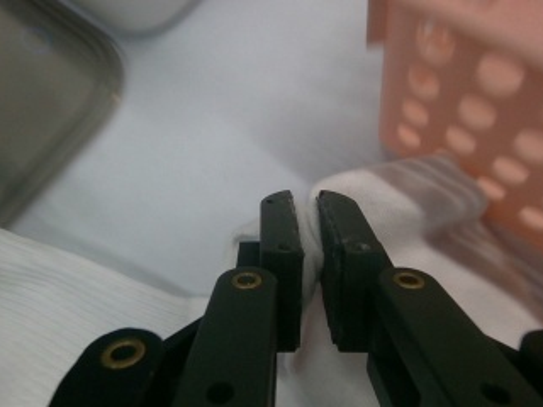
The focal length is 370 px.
What's the distance to the surface at (419, 34) from the camera position? Reply in plain English.

About 0.079 metres from the camera.

Tell me: the surface at (391, 111) or the surface at (141, 258), which is nearer the camera? Reply in plain English.

The surface at (391, 111).

Looking at this photo, what's the depth of the surface at (46, 294)? Reply in plain English.

About 0.153 metres.

The surface at (513, 100) or the surface at (224, 83), farther from camera? Reply in plain English.

The more distant is the surface at (224, 83).

Range to the surface at (425, 160)? Reply in plain English.

Its depth is about 0.103 metres.

